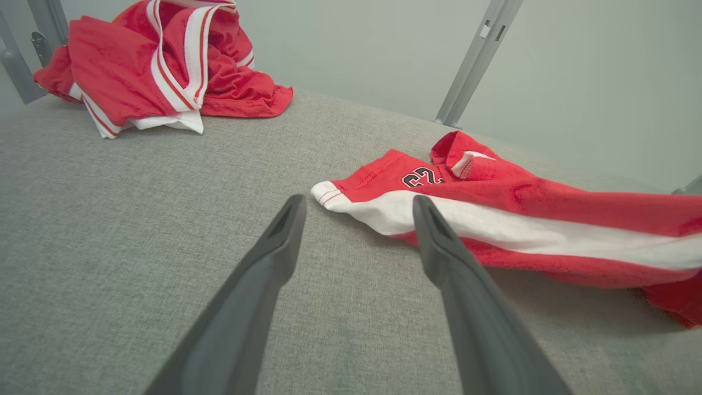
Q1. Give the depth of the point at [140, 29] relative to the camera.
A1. It's about 25.0cm away.

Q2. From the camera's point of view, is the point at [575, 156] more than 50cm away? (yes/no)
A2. Yes

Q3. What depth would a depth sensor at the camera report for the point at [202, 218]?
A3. It's 18.2cm away.

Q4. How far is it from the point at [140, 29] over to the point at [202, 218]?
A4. It comes to 21.7cm.

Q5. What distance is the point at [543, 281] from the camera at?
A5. 21.1cm, roughly.

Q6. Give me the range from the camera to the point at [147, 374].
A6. It's about 12.1cm away.

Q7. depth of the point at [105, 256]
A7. 15.1cm from the camera.

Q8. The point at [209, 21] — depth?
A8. Its depth is about 25.9cm.

